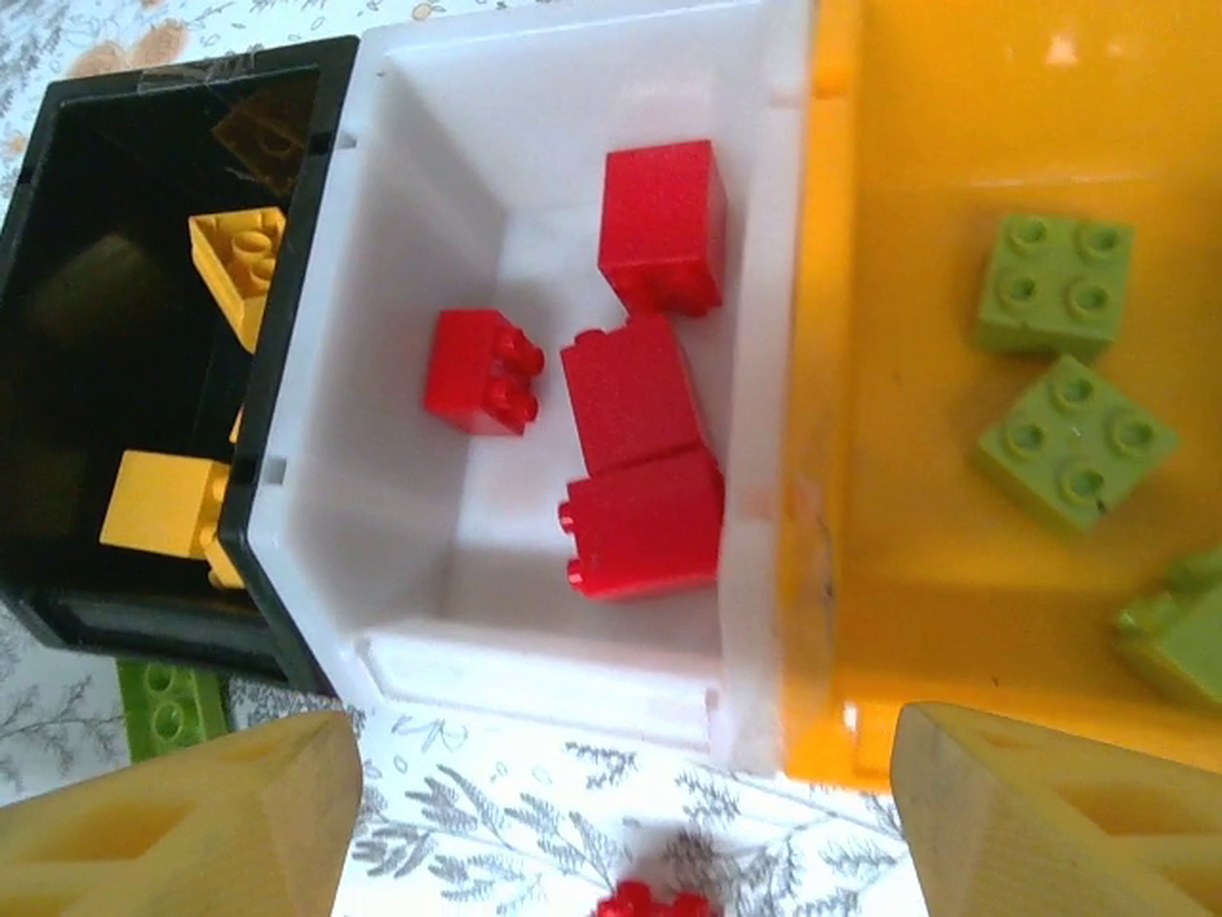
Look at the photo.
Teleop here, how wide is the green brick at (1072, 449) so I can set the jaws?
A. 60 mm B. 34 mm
B
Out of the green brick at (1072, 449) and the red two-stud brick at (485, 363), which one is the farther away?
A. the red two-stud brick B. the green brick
A
